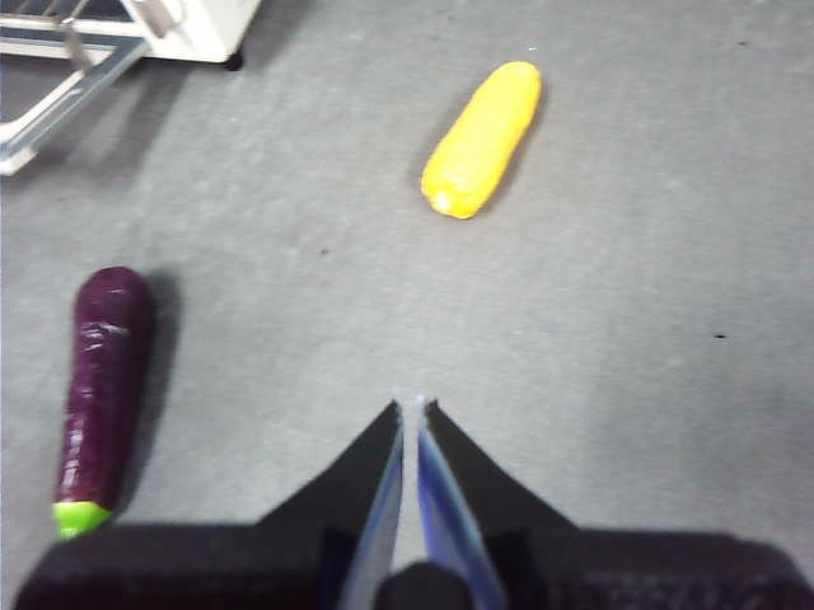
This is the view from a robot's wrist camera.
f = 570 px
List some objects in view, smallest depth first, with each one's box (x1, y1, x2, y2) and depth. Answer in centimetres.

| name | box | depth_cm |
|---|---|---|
| purple eggplant | [53, 267, 155, 538] | 33.4 |
| yellow corn cob | [421, 61, 542, 219] | 35.2 |
| white toaster oven | [0, 0, 261, 175] | 43.4 |

